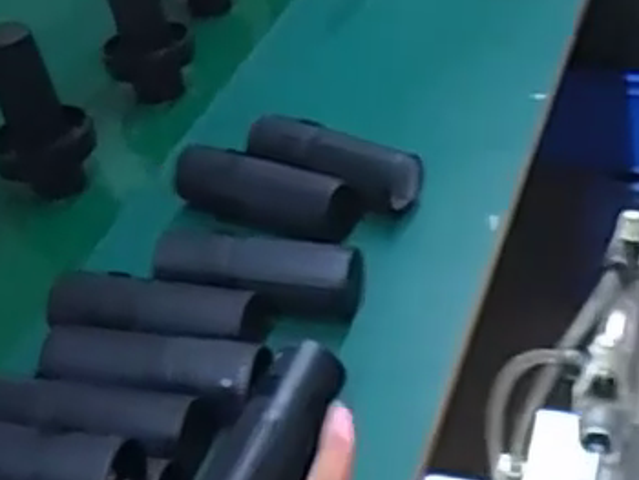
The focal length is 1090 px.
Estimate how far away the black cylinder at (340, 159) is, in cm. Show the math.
Opposite edges: (247, 135), (421, 190)
Actual size ≈ 16.7 cm
Size in pixels = √((421 − 247)² + (190 − 135)²) = 182 px
Distance from the camera = focal length × actual size / size in pixels = 1090 × 16.7 / 182 = 100.0 cm
